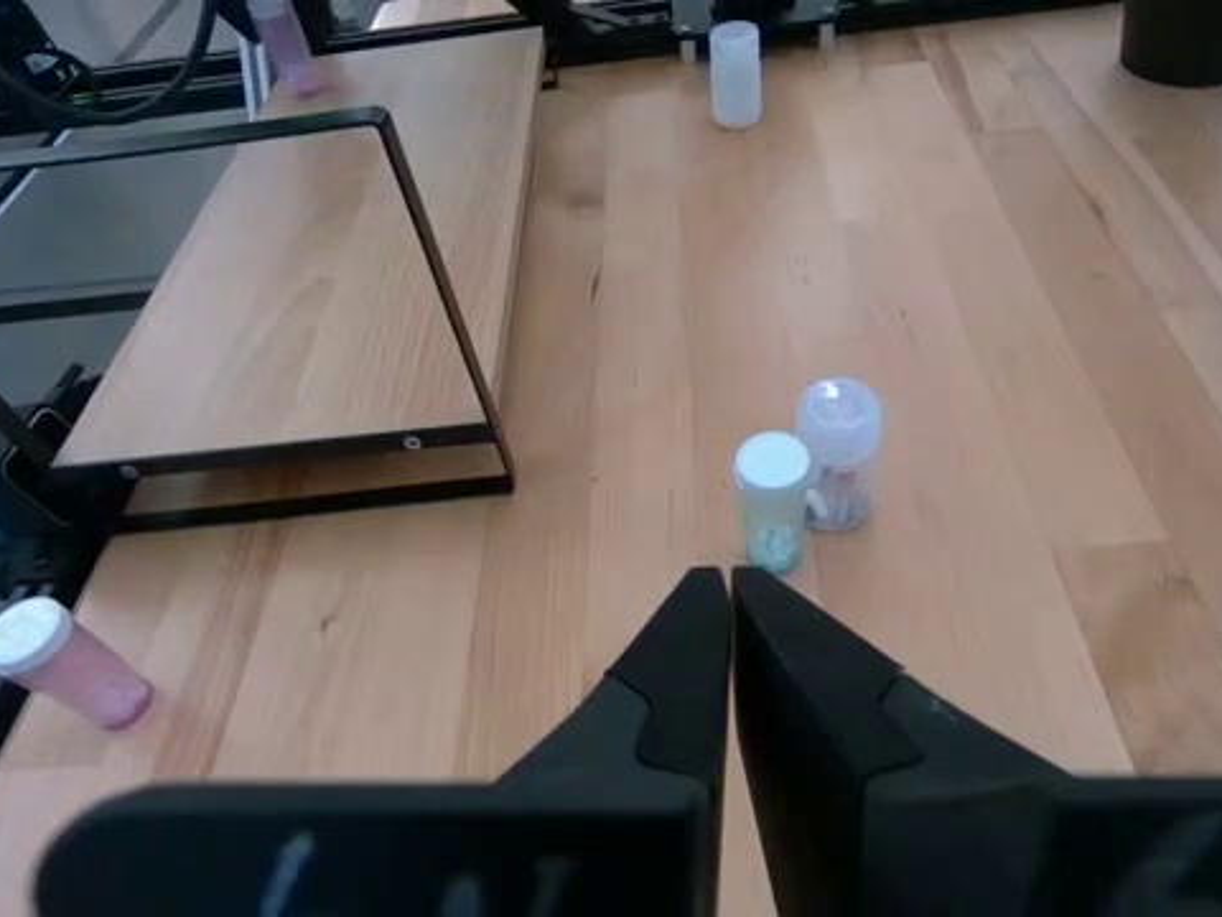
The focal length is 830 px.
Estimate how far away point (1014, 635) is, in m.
0.31
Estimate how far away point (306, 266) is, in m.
0.44
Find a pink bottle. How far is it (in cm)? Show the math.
Position in the image: (44, 650)
Endpoints: (51, 695), (86, 627)
Apparent size = √((86 - 51)² + (695 - 627)²) = 76 px
True size ≈ 2.6 cm
Distance from the camera = focal length × true size / apparent size = 830 × 2.6 / 76 = 28.4 cm
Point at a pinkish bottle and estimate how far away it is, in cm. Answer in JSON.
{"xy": [304, 64], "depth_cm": 59.5}
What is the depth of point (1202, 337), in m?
0.40
